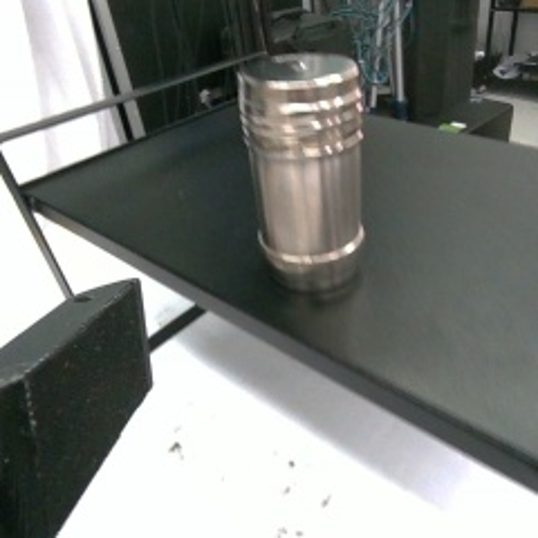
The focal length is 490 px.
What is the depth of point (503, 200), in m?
0.241
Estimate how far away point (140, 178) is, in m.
0.287
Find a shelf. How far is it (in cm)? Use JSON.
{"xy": [485, 225], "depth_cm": 22.4}
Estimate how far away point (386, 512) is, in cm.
26.7
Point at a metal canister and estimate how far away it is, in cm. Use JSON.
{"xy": [301, 169], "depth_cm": 16.2}
